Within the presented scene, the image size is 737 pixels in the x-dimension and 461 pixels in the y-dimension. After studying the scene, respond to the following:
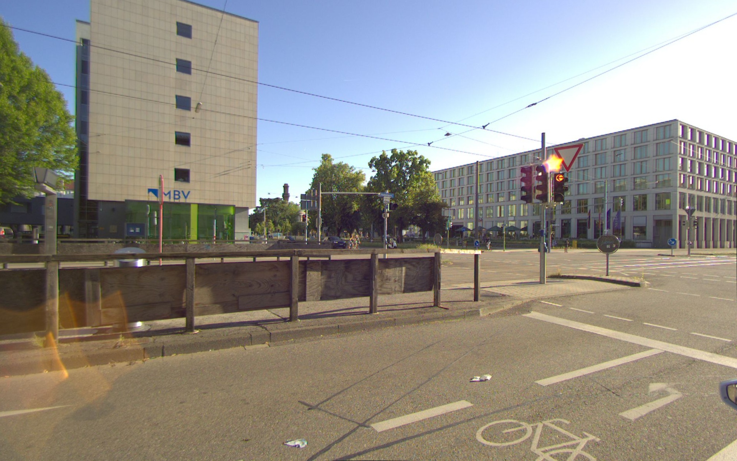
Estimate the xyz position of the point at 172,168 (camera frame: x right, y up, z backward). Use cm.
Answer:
(-1863, 587, -3537)

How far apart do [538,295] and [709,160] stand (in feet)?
317

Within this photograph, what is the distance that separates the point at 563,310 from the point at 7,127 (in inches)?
1168

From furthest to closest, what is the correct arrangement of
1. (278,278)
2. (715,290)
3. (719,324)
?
(715,290)
(719,324)
(278,278)

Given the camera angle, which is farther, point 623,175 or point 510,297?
point 623,175

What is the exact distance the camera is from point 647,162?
73.1 metres

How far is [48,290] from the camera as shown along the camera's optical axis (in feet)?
14.1

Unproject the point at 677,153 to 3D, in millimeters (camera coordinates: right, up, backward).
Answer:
(57110, 14256, -70513)

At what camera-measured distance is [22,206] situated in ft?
183

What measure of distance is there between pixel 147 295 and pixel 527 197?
10149mm

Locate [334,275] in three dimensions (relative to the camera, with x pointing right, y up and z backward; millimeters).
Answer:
(-605, -665, -6227)

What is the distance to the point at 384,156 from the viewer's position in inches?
2609

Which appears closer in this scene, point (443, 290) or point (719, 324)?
point (719, 324)

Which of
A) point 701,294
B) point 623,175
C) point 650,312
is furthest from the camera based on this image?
point 623,175

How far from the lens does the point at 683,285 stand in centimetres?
1139

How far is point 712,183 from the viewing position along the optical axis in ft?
261

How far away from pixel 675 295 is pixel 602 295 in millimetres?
2099

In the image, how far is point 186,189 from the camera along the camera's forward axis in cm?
3231

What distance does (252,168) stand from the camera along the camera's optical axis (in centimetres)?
3896

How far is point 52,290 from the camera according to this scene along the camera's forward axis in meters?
4.34

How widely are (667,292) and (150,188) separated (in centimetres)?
3372

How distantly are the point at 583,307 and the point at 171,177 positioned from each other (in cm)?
3648

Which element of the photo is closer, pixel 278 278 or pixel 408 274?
pixel 278 278
